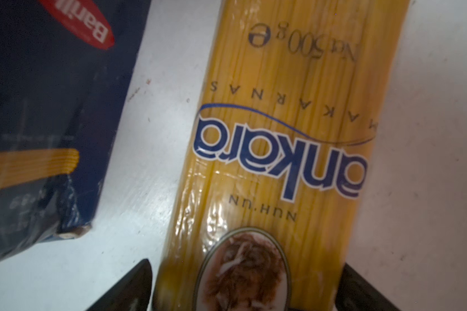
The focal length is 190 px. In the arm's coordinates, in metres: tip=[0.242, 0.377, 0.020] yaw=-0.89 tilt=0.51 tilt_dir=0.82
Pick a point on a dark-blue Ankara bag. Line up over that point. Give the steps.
Dark-blue Ankara bag: pixel (285, 139)
Spot straight below the gripper: (241, 269)
Error right in the image ≈ 0.019 m
Error up in the image ≈ 0.058 m
Image right, in the arm's axes = (cos(yaw), sin(yaw)) = (cos(-0.89), sin(-0.89)) = (0.629, -0.777)
Image up, in the arm's axes = (-sin(yaw), cos(yaw)) = (0.777, 0.629)
Move = error right · image right + error up · image up = 0.019 · (0.629, -0.777) + 0.058 · (0.777, 0.629) = (0.057, 0.022) m
Goal = tip + move = (0.242, 0.377) + (0.057, 0.022) = (0.299, 0.399) m
Length of the move = √(0.057² + 0.022²) = 0.061 m
Lined up before the move (within 0.02 m)? 0.061 ≥ 0.02, so no
